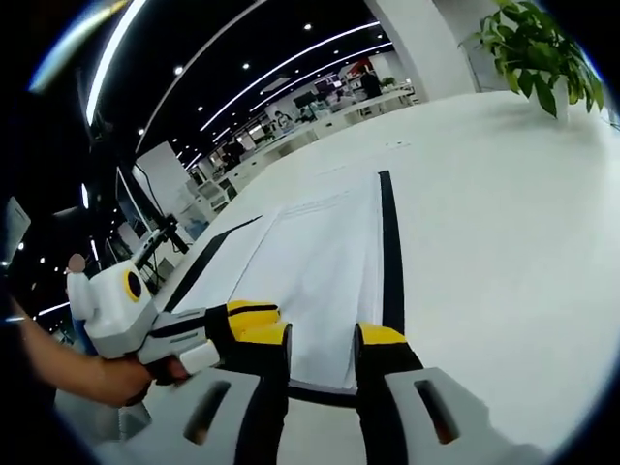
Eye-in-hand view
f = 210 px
Compute the depth of the spot at [191, 221] in camera coordinates.

385.2 centimetres.

Distance from camera to the black cover strip located at [389, 252]: does it exceed 40 centimetres? Write 1 for yes and 0 for no.

0

distance camera the spot at [276, 305]

17.9 centimetres.

Range to the spot at [258, 181]?

87.1 centimetres.

What's the as-the-crow-flies distance from the spot at [276, 305] to the black cover strip located at [389, 252]?

11.5 centimetres.

